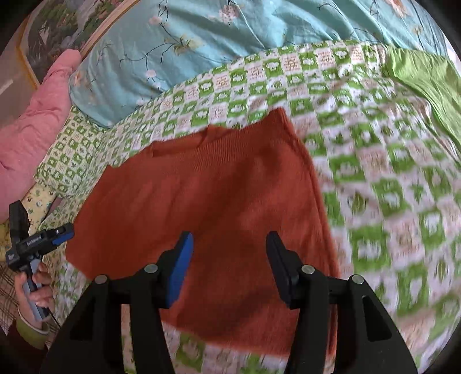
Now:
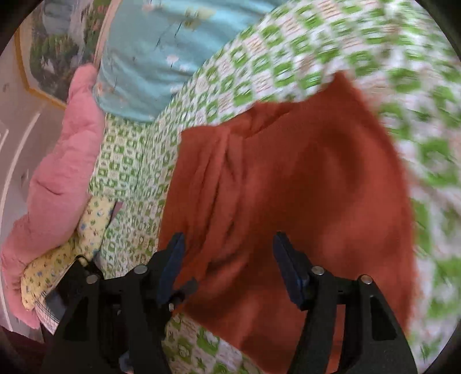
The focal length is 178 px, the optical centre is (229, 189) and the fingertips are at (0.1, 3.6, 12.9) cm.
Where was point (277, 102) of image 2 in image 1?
[225, 128]
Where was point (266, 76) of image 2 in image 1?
[223, 107]
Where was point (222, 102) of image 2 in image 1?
[181, 121]
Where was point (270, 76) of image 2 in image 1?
[226, 107]
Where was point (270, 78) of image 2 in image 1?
[226, 109]
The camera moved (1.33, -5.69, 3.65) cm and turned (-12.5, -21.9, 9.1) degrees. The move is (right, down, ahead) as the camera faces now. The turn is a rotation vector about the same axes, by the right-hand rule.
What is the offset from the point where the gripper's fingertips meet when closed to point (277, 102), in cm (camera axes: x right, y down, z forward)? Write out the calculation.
In image 1: (225, 128)
Lens distortion: too large to triangulate
Estimated depth ~ 21.8 cm
Right of the camera ~ 6.6 cm
Down from the camera ~ -12.1 cm
Offset = (right, down, depth) - fingertips = (6.6, -12.1, 21.8) - (0.1, 3.6, 12.9) = (6.5, -15.7, 8.9) cm
Between the fingers? no
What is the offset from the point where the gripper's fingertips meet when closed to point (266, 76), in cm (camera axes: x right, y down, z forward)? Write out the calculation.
In image 1: (223, 107)
Lens distortion: too large to triangulate
Estimated depth ~ 24.2 cm
Right of the camera ~ 6.1 cm
Down from the camera ~ -18.5 cm
Offset = (right, down, depth) - fingertips = (6.1, -18.5, 24.2) - (0.1, 3.6, 12.9) = (6.0, -22.1, 11.3) cm
Between the fingers? no
